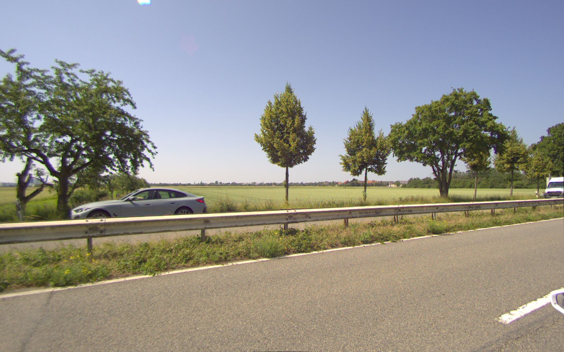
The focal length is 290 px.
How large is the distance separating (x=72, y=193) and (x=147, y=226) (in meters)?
35.5

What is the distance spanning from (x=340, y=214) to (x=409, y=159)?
32.7m

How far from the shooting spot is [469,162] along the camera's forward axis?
1535 inches

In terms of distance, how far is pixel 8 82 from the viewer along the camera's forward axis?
43.5 ft

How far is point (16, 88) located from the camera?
13.8 meters

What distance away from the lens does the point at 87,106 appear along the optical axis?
1339 cm

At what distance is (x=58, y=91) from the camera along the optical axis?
13713 mm

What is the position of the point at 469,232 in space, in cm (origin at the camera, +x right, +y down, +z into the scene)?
(541, 152, 844)

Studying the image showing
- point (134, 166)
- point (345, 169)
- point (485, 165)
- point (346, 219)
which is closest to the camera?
point (346, 219)

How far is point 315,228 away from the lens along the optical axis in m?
7.56

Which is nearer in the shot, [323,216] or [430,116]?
[323,216]

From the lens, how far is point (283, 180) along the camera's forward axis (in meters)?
25.0

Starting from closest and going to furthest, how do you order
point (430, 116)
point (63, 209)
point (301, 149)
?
point (63, 209), point (301, 149), point (430, 116)

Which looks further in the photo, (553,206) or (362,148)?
(362,148)

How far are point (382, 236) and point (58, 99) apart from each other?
1590 cm

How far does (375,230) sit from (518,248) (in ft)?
10.0

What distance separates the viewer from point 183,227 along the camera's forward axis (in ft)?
18.8

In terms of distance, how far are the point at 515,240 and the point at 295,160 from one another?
56.8 ft

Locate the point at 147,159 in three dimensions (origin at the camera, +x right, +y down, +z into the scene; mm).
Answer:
(-9264, -1215, 19593)

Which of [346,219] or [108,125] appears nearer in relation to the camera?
[346,219]

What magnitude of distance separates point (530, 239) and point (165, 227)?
29.5 feet

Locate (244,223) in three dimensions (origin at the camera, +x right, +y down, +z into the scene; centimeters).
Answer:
(-89, 97, 642)

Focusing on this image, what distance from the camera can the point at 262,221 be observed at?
6.66m
